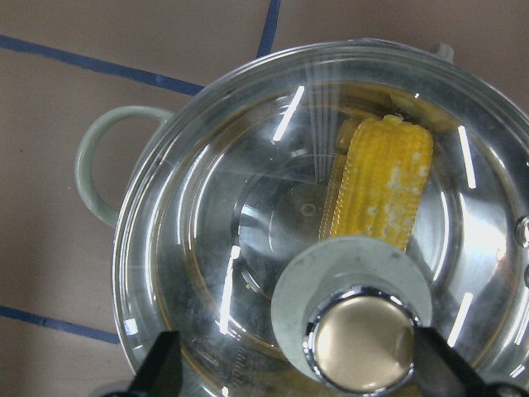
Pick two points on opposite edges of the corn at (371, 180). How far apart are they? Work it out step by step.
Real size ~ 4.9 cm
Edges: (343, 172), (421, 195)
Size in pixels = sqrt((421 - 343)**2 + (195 - 172)**2) = 81 px
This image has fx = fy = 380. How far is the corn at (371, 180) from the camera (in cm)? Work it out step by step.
Depth = focal length * real size / size in pixels = 380 * 4.9 / 81 = 23.0 cm
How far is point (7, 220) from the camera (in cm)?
34.2
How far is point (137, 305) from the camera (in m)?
0.211
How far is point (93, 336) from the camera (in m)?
0.358
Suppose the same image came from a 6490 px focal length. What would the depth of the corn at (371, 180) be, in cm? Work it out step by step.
Depth = focal length * real size / size in pixels = 6490 * 4.9 / 81 = 392.6 cm
